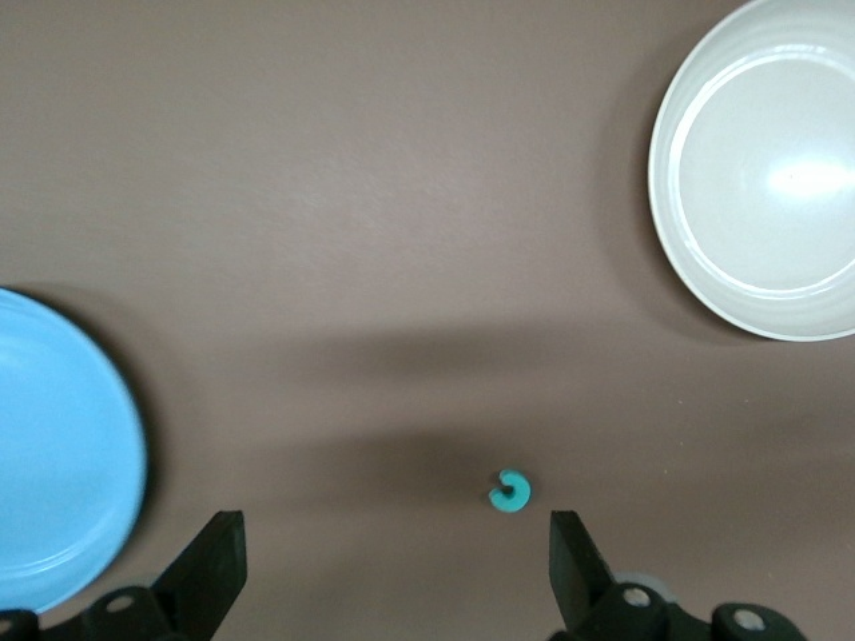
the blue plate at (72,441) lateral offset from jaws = 20.3 centimetres to the left.
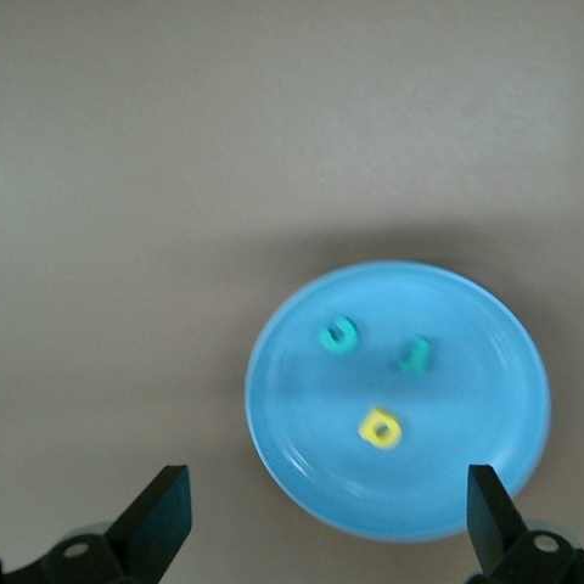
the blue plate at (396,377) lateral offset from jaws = 3.5 centimetres to the right.
